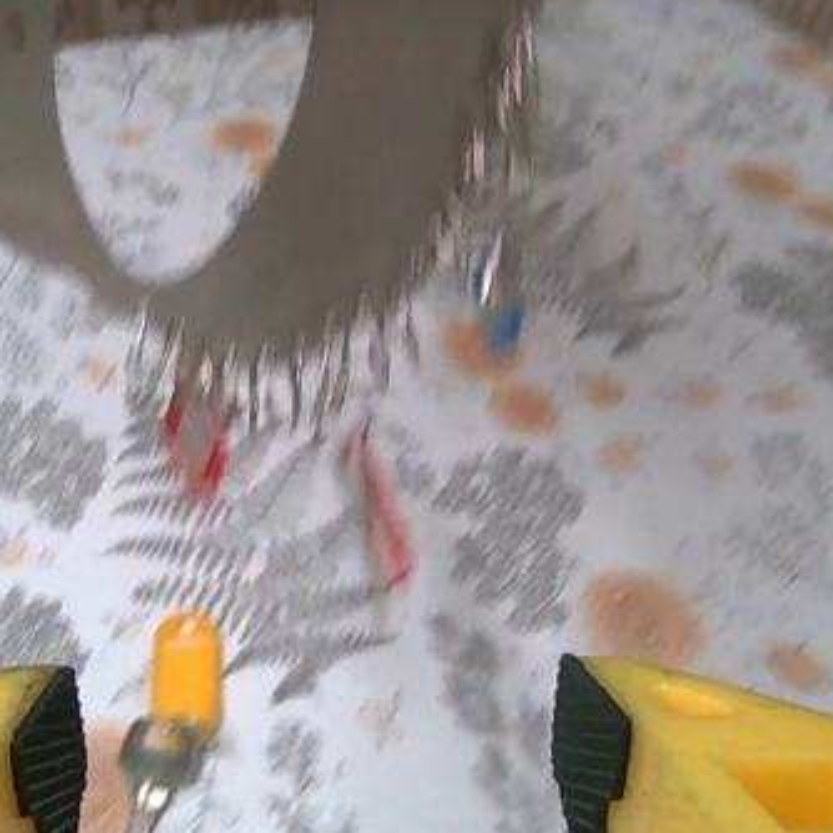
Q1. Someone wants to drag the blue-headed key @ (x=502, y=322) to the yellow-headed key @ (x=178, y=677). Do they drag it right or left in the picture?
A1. left

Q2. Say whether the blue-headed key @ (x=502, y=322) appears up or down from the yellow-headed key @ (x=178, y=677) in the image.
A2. up

